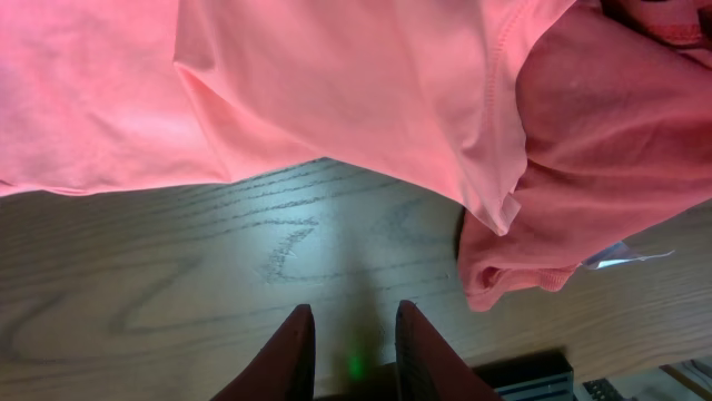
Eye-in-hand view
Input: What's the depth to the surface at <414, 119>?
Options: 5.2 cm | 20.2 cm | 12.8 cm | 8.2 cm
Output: 20.2 cm
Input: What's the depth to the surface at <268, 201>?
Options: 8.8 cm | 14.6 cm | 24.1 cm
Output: 24.1 cm
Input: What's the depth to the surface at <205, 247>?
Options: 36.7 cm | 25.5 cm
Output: 25.5 cm
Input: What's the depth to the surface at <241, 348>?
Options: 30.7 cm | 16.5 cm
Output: 30.7 cm
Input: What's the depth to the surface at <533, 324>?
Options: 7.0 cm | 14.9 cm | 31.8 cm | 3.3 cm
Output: 31.8 cm
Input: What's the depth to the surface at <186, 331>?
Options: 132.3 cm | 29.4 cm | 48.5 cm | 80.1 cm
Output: 29.4 cm
